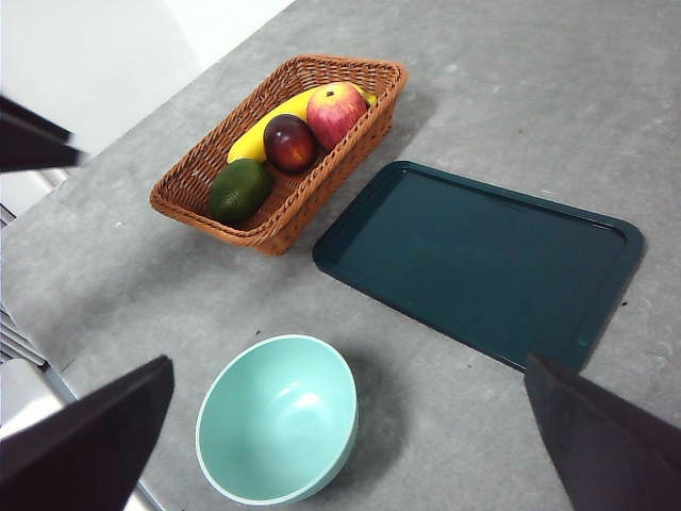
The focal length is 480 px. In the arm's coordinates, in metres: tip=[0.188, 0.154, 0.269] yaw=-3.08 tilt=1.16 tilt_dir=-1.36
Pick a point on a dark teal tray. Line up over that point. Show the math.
Dark teal tray: pixel (479, 261)
Spot straight below the gripper: below the picture
Offset right in the picture ≈ 0.046 m
Offset up in the picture ≈ 0.229 m
Picture right, in the arm's axes = (cos(yaw), sin(yaw)) = (cos(-3.08), sin(-3.08)) = (-0.998, -0.062)
Picture up, in the arm's axes = (-sin(yaw), cos(yaw)) = (0.062, -0.998)
Move = offset right × picture right + offset up × picture up = 0.046 × (-0.998, -0.062) + 0.229 × (0.062, -0.998) = (-0.032, -0.231) m
Target = tip + move = (0.188, 0.154) + (-0.032, -0.231) = (0.156, -0.077) m
Length of the move = √((-0.032)² + (-0.231)²) = 0.233 m
Lined up to begin with (within 0.02 m)? 0.233 ≥ 0.02, so no
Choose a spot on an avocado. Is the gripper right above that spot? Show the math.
Avocado: pixel (239, 191)
Spot straight below the gripper: below the picture
Offset right in the picture ≈ -0.184 m
Offset up in the picture ≈ 0.349 m
Picture right, in the arm's axes = (cos(yaw), sin(yaw)) = (cos(-3.08), sin(-3.08)) = (-0.998, -0.062)
Picture up, in the arm's axes = (-sin(yaw), cos(yaw)) = (0.062, -0.998)
Move = offset right × picture right + offset up × picture up = -0.184 × (-0.998, -0.062) + 0.349 × (0.062, -0.998) = (0.205, -0.337) m
Target = tip + move = (0.188, 0.154) + (0.205, -0.337) = (0.393, -0.183) m
Length of the move = √(0.205² + (-0.337)²) = 0.394 m
Lined up (within 0.02 m)? 0.394 ≥ 0.02, so no
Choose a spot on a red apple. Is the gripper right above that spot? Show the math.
Red apple: pixel (335, 112)
Spot straight below the gripper: below the picture
Offset right in the picture ≈ -0.066 m
Offset up in the picture ≈ 0.410 m
Picture right, in the arm's axes = (cos(yaw), sin(yaw)) = (cos(-3.08), sin(-3.08)) = (-0.998, -0.062)
Picture up, in the arm's axes = (-sin(yaw), cos(yaw)) = (0.062, -0.998)
Move = offset right × picture right + offset up × picture up = -0.066 × (-0.998, -0.062) + 0.410 × (0.062, -0.998) = (0.091, -0.405) m
Target = tip + move = (0.188, 0.154) + (0.091, -0.405) = (0.279, -0.251) m
Length of the move = √(0.091² + (-0.405)²) = 0.415 m
Lined up (within 0.02 m)? 0.415 ≥ 0.02, so no
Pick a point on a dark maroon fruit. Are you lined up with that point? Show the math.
Dark maroon fruit: pixel (288, 142)
Spot straight below the gripper: below the picture
Offset right in the picture ≈ -0.123 m
Offset up in the picture ≈ 0.391 m
Picture right, in the arm's axes = (cos(yaw), sin(yaw)) = (cos(-3.08), sin(-3.08)) = (-0.998, -0.062)
Picture up, in the arm's axes = (-sin(yaw), cos(yaw)) = (0.062, -0.998)
Move = offset right × picture right + offset up × picture up = -0.123 × (-0.998, -0.062) + 0.391 × (0.062, -0.998) = (0.147, -0.383) m
Target = tip + move = (0.188, 0.154) + (0.147, -0.383) = (0.335, -0.229) m
Length of the move = √(0.147² + (-0.383)²) = 0.410 m
Lined up (within 0.02 m)? 0.410 ≥ 0.02, so no
